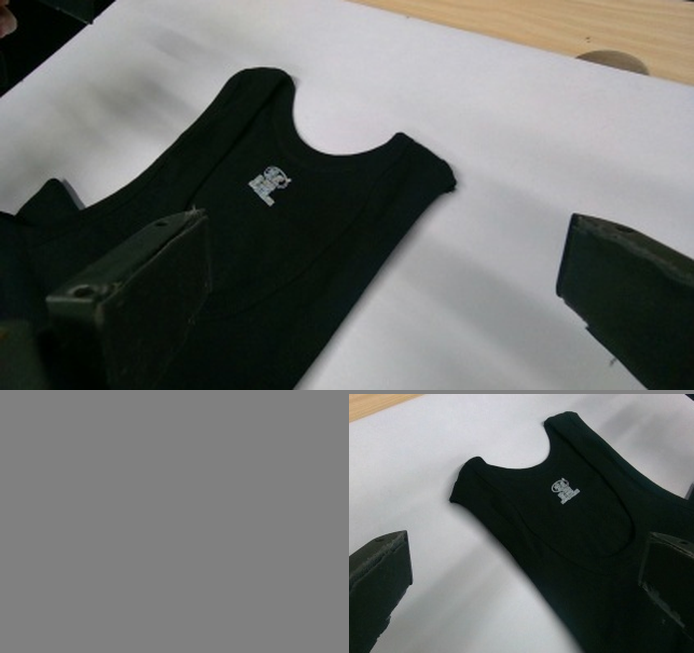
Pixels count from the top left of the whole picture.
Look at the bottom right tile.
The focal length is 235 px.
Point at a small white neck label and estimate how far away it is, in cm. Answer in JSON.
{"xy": [566, 491], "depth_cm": 24.2}
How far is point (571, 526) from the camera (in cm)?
22.5
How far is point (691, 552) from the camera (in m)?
0.072
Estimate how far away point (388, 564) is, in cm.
7.4
